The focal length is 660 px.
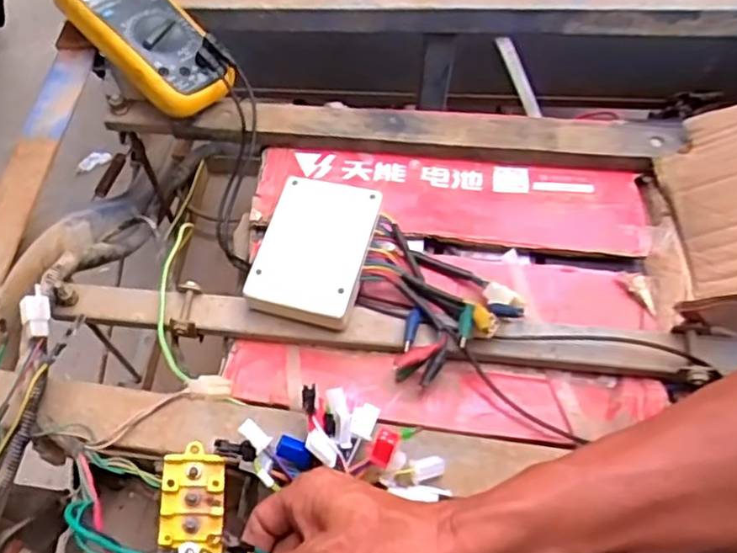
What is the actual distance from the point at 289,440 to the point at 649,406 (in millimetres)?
234

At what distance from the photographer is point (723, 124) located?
0.55 meters

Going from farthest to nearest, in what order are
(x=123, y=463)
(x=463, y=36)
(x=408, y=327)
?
1. (x=463, y=36)
2. (x=408, y=327)
3. (x=123, y=463)

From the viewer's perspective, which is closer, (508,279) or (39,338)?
(39,338)

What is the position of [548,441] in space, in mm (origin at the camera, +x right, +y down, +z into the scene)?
(116, 110, 464)

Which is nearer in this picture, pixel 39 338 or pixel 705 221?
pixel 39 338

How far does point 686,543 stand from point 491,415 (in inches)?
6.14

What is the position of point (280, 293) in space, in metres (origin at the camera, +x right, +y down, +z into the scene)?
(-0.066, 0.012, 0.476)

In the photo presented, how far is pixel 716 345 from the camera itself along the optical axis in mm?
484

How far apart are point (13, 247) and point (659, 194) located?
52.0 centimetres

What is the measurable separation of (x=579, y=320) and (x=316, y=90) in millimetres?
452

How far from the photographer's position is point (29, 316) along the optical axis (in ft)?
1.42

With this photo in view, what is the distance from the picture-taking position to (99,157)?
3.457 feet

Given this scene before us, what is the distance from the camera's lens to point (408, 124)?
0.58 metres

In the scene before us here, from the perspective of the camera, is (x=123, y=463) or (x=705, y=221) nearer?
(x=123, y=463)

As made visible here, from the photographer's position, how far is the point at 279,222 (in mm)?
515

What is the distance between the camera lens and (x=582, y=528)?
0.33 metres

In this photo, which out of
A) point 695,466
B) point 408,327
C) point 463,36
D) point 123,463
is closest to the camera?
point 695,466

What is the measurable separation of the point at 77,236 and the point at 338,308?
26.0 centimetres

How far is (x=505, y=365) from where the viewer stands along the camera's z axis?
494mm

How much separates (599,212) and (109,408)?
0.40 m

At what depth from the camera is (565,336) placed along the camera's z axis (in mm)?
479

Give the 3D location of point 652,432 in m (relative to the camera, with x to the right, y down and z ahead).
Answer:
(0.135, 0.076, 0.350)
